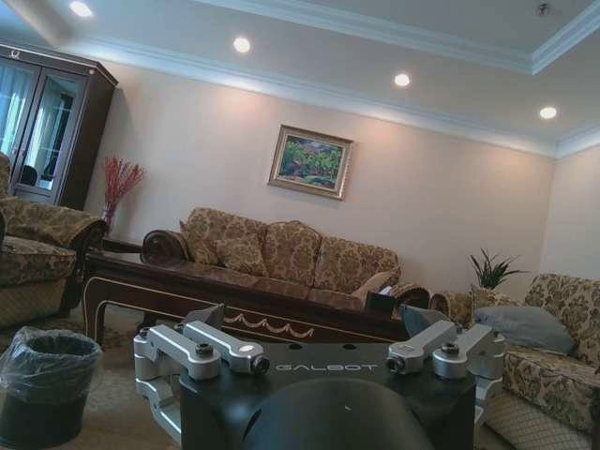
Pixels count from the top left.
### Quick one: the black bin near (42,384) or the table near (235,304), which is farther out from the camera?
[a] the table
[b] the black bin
[a]

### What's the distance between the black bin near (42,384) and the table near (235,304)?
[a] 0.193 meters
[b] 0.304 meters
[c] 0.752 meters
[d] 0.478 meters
[c]

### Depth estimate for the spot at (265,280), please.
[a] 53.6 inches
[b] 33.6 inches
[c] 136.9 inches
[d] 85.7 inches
[d]

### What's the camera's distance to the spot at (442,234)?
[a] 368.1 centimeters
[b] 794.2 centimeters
[a]

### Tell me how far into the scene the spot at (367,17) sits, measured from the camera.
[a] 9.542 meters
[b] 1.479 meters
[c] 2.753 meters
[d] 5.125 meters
[c]

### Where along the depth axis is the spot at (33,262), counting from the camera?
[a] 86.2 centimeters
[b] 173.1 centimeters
[b]

